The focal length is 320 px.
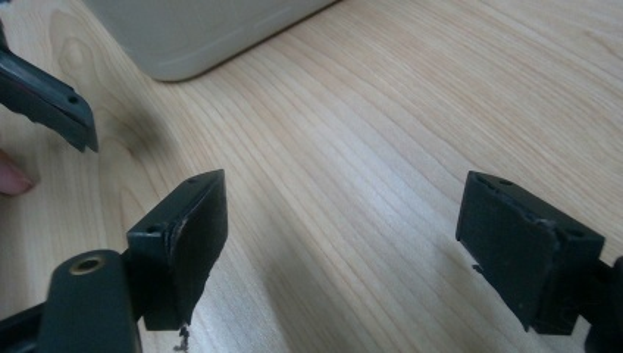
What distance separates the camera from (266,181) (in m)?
0.137

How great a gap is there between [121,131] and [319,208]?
118 millimetres

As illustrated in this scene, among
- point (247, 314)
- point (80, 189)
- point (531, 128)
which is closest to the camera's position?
point (247, 314)

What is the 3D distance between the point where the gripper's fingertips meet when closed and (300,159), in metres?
0.034

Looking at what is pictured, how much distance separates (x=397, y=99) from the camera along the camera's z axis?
0.496ft

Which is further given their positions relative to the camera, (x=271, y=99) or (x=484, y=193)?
(x=271, y=99)

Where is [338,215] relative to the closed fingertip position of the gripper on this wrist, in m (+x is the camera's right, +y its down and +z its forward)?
(0.002, 0.009, 0.011)

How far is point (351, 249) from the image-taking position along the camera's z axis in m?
0.115

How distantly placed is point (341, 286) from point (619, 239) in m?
0.092

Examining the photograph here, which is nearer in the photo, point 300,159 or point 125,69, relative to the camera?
point 300,159

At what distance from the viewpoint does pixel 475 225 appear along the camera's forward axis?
84mm

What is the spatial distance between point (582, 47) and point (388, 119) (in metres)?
0.101

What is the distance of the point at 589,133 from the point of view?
0.126 m

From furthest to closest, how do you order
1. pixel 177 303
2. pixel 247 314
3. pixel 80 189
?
pixel 80 189 → pixel 247 314 → pixel 177 303

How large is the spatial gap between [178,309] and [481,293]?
0.090 meters

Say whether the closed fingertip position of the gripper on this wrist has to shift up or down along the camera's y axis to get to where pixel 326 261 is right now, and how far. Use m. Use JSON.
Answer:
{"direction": "down", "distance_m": 0.024}

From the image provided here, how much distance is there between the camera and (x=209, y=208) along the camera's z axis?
0.081 m

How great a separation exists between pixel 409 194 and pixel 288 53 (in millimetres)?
110

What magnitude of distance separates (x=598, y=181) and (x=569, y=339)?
66 mm

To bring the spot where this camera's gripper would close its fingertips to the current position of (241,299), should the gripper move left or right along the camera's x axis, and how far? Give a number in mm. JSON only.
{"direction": "left", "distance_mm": 33}

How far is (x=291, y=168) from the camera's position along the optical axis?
139 millimetres

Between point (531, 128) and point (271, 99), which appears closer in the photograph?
point (531, 128)

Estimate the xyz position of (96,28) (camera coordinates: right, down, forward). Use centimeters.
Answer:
(-15.8, -10.9, 23.3)

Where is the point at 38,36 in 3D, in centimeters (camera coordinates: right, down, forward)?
(-20.7, -10.7, 24.2)

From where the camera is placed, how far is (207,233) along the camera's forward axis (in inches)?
3.16

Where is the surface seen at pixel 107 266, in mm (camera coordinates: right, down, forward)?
(-39, 17, 60)

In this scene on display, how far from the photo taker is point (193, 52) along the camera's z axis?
0.556ft
